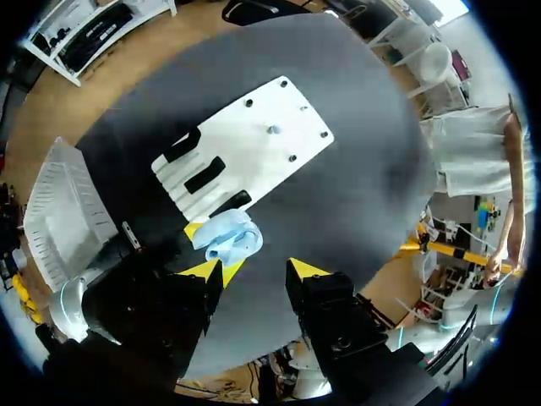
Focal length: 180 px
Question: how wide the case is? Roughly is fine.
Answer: 5 centimetres

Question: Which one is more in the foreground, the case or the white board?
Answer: the case

